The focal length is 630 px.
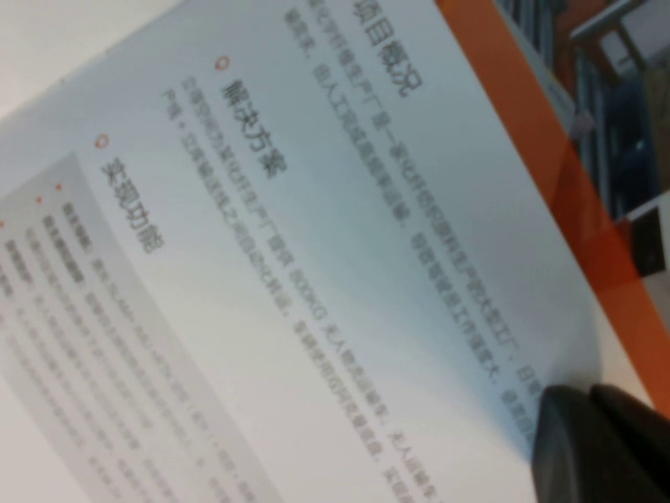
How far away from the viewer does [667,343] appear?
12.4 centimetres

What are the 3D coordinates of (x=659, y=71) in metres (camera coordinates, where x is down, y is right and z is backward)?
(-0.038, 0.063, -0.125)

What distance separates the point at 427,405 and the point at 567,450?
30mm

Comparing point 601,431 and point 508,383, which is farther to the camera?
point 508,383

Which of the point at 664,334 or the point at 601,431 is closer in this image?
the point at 601,431

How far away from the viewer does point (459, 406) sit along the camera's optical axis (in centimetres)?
12.1

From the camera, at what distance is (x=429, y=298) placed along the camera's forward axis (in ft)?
0.396

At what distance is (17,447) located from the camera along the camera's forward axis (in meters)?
0.141

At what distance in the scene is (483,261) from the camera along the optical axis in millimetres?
120

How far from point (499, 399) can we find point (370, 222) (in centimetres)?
4.1

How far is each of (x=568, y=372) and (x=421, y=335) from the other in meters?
0.028

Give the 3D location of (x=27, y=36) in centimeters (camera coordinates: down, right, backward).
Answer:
(-5.1, -6.8, -14.3)

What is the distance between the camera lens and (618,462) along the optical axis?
0.088 meters

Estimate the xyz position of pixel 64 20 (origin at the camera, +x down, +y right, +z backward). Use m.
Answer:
(-0.054, -0.059, -0.141)

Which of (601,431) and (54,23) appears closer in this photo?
(601,431)

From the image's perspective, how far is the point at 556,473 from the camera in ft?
0.347

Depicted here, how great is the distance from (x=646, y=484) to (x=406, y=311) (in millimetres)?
51

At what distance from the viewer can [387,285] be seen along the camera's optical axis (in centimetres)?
12.2

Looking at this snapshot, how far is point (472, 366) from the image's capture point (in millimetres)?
120

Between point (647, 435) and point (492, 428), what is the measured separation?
3.0cm

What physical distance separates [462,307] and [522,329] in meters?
0.012
